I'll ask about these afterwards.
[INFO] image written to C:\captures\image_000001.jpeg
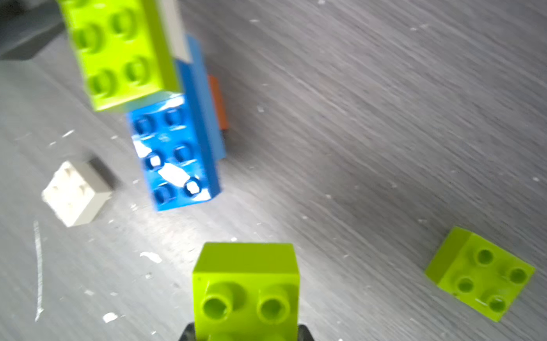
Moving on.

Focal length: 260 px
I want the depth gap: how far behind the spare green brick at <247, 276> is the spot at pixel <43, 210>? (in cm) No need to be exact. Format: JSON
{"answer_cm": 13}
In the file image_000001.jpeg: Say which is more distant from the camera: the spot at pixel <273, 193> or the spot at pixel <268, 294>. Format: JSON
{"answer": "spot at pixel <273, 193>"}
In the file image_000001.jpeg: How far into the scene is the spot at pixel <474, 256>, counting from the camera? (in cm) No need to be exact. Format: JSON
{"answer_cm": 13}
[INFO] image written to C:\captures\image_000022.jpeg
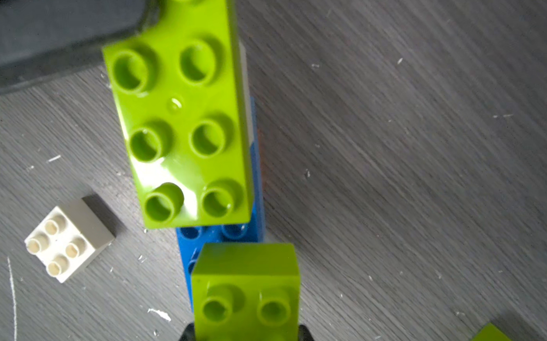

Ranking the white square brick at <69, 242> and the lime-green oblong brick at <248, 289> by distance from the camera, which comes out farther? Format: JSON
{"answer": "white square brick"}
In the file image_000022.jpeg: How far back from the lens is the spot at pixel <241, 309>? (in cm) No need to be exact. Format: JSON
{"answer_cm": 7}
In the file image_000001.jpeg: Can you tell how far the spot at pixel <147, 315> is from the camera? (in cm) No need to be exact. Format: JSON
{"answer_cm": 19}
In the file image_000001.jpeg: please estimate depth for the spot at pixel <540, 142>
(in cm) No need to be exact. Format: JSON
{"answer_cm": 15}
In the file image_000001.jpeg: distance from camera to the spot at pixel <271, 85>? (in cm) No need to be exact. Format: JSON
{"answer_cm": 17}
